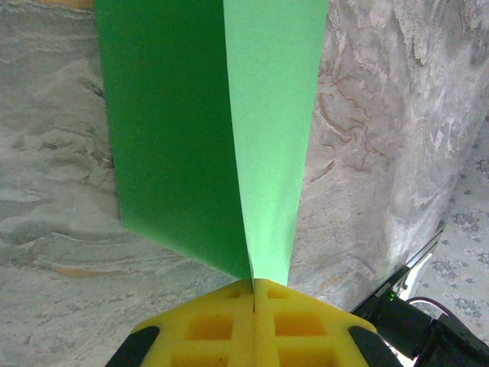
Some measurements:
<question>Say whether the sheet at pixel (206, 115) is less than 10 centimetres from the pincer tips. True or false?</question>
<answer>True</answer>
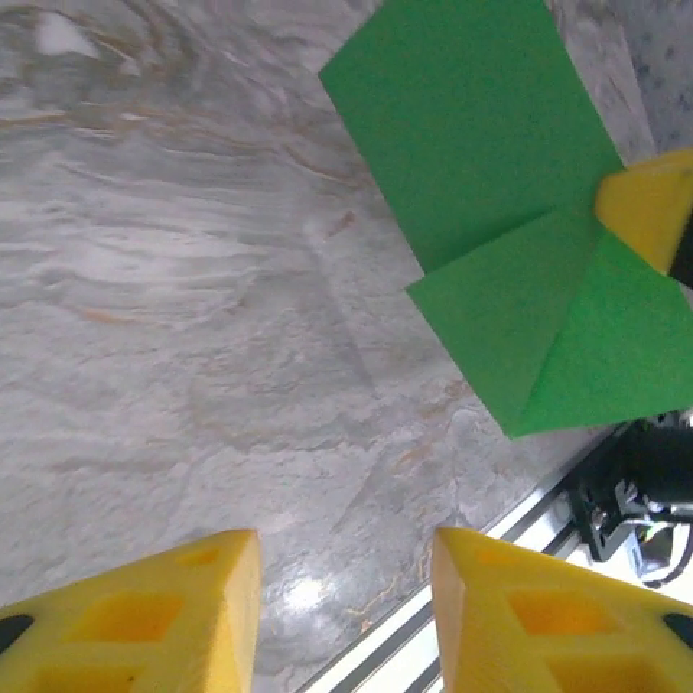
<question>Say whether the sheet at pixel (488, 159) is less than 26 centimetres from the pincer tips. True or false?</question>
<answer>True</answer>
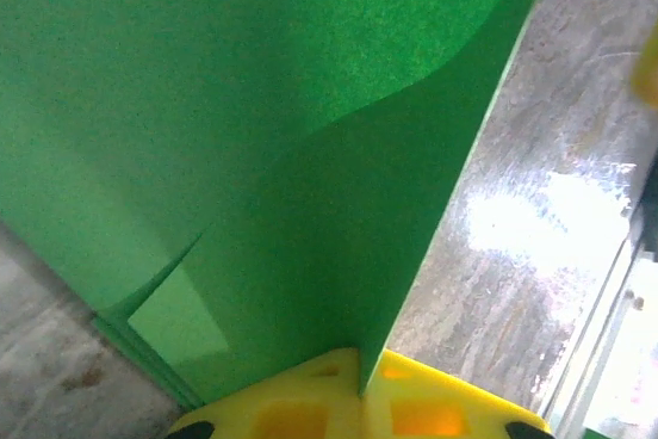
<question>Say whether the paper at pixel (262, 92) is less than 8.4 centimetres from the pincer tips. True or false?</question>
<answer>True</answer>
